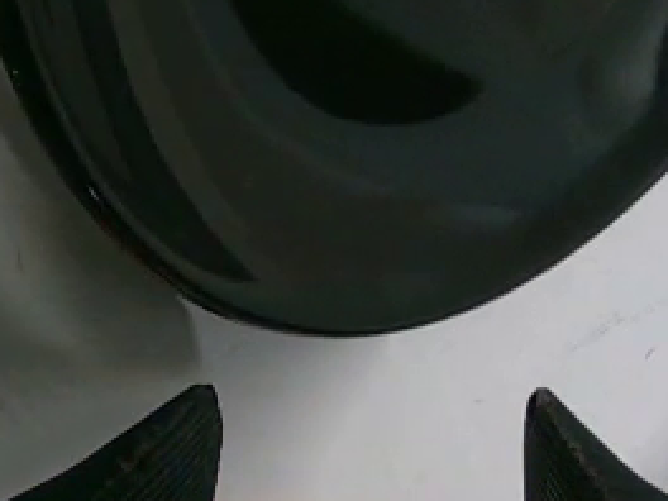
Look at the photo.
**Question:** the camera and the surface at x=61, y=11 more than 4 centimetres apart? Write 1 for yes and 0 for no.
**Answer:** 1

**Question:** Estimate depth: the surface at x=178, y=479. Roughly is fine.
**Answer:** 12 centimetres

**Question:** How far is the surface at x=519, y=92 away from the surface at x=13, y=342? Roughly is fine.
**Answer:** 8 centimetres

**Question:** What distance is the surface at x=11, y=335 from the camera at? Roughly is fine.
**Answer:** 13 centimetres

**Question:** Which one's nearer, the surface at x=380, y=395 or the surface at x=519, y=92?
**Answer:** the surface at x=519, y=92

